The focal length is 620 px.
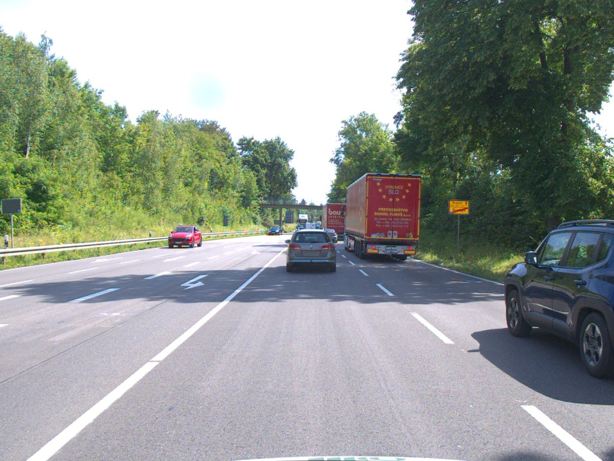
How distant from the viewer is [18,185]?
3987 cm

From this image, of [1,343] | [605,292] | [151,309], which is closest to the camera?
[605,292]

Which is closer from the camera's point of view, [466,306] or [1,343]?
[1,343]

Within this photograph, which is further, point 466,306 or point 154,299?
point 154,299

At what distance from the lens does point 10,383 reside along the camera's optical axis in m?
6.24

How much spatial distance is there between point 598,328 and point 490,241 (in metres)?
29.8

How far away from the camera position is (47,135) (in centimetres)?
5003

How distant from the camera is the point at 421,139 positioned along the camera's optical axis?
47.4 meters

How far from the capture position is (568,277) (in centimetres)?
744

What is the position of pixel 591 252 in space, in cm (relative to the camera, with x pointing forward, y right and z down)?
(711, 331, 25)

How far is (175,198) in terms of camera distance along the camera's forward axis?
7885cm

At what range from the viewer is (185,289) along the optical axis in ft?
51.9

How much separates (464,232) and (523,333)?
32.3 metres

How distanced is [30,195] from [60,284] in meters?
25.7

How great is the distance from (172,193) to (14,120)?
35824mm

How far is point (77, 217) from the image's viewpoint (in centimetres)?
4792

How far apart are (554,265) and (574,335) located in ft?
2.93

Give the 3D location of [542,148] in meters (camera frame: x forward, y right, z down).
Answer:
(21.91, 8.40, -2.80)

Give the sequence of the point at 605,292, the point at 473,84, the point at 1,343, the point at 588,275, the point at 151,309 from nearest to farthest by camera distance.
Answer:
the point at 605,292, the point at 588,275, the point at 1,343, the point at 151,309, the point at 473,84

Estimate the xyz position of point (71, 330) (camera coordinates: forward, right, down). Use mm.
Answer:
(9696, -3647, 1468)

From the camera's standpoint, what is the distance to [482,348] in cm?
807

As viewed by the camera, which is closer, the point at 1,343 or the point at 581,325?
the point at 581,325

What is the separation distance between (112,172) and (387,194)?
4798cm
